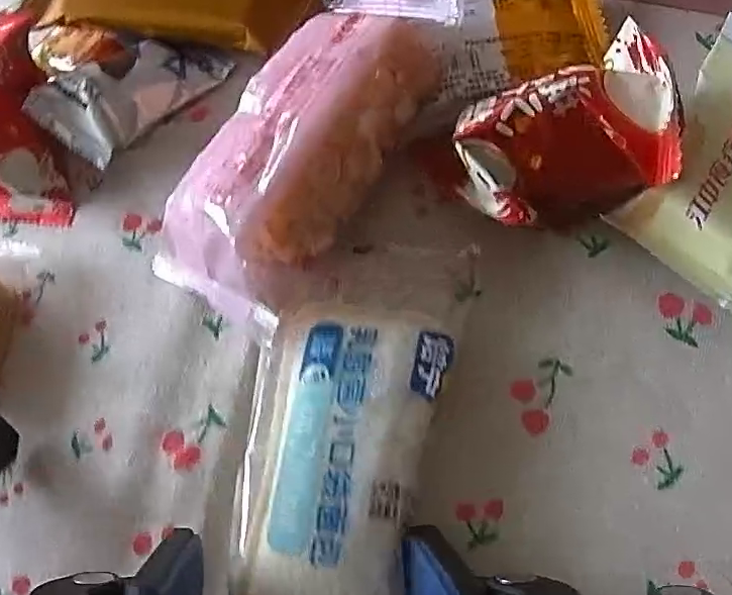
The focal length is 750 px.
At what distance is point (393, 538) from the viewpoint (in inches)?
5.42

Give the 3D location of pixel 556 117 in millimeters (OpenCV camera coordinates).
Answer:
(44, -42, 168)

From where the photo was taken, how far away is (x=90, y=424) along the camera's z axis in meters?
0.195

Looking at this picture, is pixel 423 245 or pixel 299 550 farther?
pixel 423 245

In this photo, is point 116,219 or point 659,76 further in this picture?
point 116,219

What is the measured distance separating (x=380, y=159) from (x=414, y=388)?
6.1 centimetres

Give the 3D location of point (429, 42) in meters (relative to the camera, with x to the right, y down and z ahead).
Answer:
(0.018, -0.069, 0.197)

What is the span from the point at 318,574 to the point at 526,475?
5.9cm

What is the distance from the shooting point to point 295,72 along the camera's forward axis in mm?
191

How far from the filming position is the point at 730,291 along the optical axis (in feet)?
0.535

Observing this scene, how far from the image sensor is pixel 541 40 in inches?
7.99

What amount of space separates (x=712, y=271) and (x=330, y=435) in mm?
97

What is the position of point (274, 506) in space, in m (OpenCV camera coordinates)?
(-0.017, 0.039, 0.138)

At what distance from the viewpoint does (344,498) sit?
138 millimetres

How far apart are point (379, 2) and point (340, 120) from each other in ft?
0.244

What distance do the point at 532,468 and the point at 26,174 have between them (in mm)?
175

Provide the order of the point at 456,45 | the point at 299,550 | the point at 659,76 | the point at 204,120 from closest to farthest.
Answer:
the point at 299,550 → the point at 659,76 → the point at 456,45 → the point at 204,120

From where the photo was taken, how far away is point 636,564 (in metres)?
0.154

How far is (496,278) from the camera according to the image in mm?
189

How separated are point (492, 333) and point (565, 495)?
0.142 ft

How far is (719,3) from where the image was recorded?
203 mm

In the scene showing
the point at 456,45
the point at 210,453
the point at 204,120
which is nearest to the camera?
the point at 210,453

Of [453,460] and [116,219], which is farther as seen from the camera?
[116,219]
